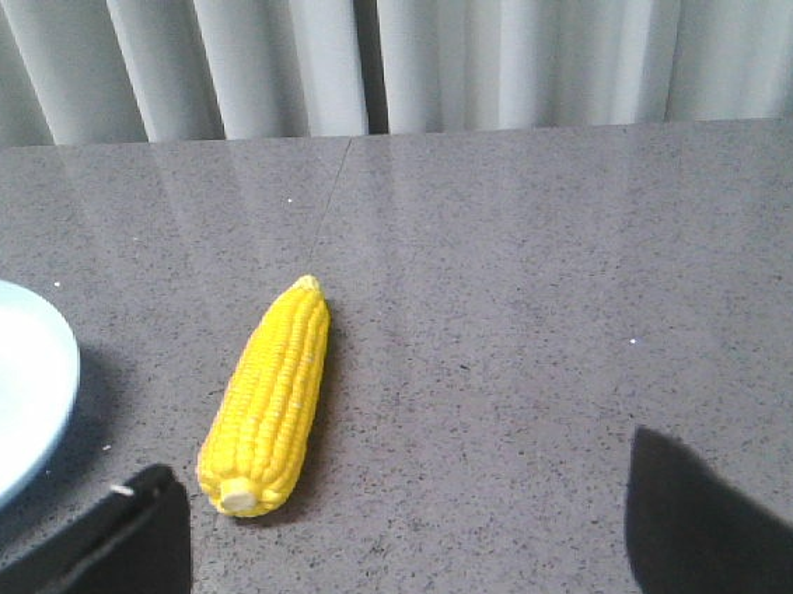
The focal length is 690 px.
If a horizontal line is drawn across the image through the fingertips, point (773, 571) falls below it.
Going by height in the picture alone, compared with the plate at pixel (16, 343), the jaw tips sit lower.
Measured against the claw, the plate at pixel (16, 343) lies left.
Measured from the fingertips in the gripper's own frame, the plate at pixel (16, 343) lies 251 mm to the left, 100 mm down and 313 mm forward.
